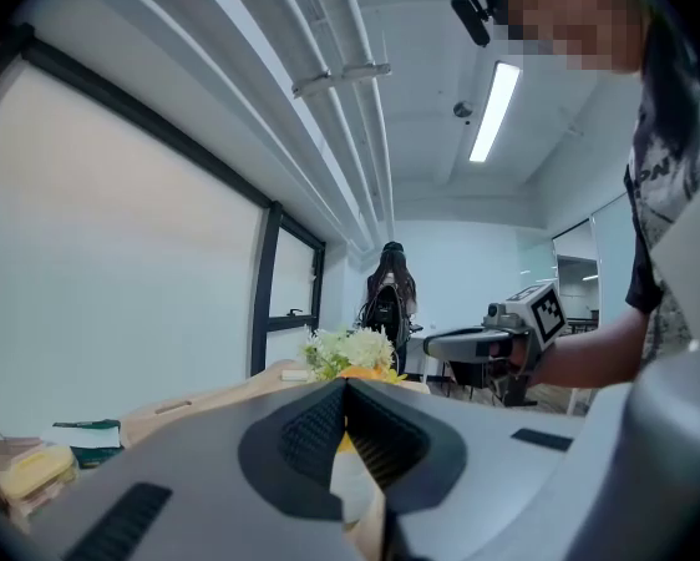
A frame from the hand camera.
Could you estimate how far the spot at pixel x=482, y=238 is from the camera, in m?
From the viewpoint of this photo, the spot at pixel x=482, y=238 is 2.57 m away.
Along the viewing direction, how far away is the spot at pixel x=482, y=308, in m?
The camera depth at the spot at pixel x=482, y=308 is 2.41 m.
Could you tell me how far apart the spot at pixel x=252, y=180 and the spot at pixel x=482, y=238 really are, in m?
Straight-line distance, the spot at pixel x=252, y=180 to the spot at pixel x=482, y=238: 3.08 m.
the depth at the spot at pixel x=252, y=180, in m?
The spot at pixel x=252, y=180 sits 0.99 m from the camera.
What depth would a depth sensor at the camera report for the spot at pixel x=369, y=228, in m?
The camera is separated from the spot at pixel x=369, y=228 by 2.22 m.
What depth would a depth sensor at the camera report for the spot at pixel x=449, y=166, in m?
The spot at pixel x=449, y=166 sits 2.32 m from the camera.
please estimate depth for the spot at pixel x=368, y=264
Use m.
From the viewpoint of this photo, the spot at pixel x=368, y=264 is 2.92 m away.
